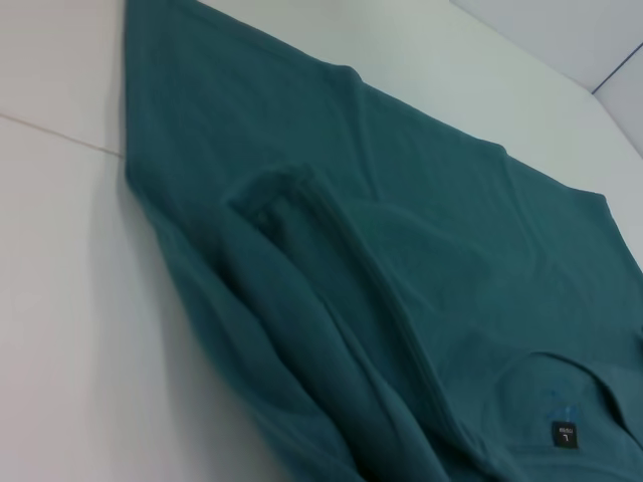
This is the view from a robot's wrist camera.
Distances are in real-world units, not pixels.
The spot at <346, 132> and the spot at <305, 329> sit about 0.204 m from each other.
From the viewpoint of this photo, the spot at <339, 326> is 0.298 m away.
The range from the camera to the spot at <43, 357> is 0.214 m.
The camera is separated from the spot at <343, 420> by 0.267 m.
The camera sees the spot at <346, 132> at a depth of 0.448 m.
